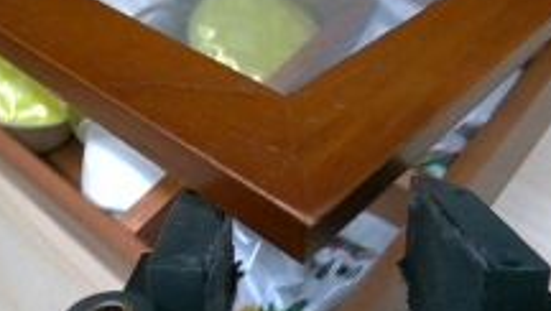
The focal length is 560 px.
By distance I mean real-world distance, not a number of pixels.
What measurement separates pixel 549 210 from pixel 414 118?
0.418ft

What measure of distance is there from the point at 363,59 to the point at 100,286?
133 millimetres

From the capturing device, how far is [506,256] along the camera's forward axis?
7.3 centimetres

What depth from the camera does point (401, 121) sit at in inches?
3.71

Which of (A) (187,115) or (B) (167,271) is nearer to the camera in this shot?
(B) (167,271)

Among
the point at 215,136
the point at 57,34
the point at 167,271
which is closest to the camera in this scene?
the point at 167,271

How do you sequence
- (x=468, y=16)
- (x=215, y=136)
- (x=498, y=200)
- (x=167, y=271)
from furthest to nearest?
(x=498, y=200) > (x=468, y=16) > (x=215, y=136) > (x=167, y=271)

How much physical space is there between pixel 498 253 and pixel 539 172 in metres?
0.150

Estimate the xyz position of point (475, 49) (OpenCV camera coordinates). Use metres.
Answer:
(0.044, -0.023, 0.123)

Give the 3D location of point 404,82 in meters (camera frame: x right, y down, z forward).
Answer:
(0.024, -0.014, 0.105)

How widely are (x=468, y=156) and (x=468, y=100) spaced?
4.3 centimetres

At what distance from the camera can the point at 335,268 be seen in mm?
155

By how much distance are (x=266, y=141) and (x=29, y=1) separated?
83 mm

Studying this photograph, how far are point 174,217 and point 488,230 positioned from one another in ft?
0.152

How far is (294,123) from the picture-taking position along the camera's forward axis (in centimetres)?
9.3

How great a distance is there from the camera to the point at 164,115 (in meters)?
0.093

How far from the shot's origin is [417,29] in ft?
0.437

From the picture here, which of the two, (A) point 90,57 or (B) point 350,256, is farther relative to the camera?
(B) point 350,256

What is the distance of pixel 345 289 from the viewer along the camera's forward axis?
0.151 m

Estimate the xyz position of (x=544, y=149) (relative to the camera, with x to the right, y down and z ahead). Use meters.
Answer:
(0.103, -0.002, 0.213)

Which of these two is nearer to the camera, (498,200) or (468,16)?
(468,16)

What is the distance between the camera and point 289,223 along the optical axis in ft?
0.260

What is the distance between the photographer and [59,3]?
135 mm
